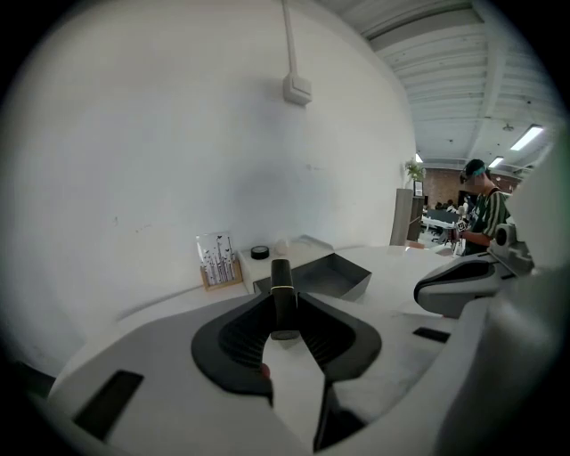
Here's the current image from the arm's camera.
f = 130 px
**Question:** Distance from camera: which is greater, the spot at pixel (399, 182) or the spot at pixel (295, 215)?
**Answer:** the spot at pixel (399, 182)

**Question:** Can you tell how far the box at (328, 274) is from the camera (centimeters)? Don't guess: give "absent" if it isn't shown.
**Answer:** 35.5 cm

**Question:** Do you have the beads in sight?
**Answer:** no

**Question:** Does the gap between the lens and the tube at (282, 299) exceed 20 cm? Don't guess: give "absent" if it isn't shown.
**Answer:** no

